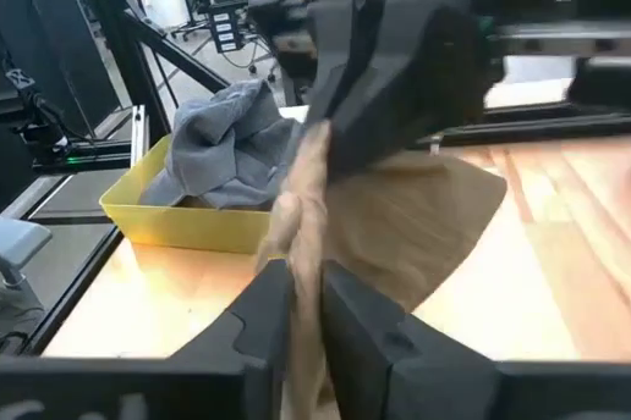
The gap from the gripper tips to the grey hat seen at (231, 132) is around 13.0 inches.
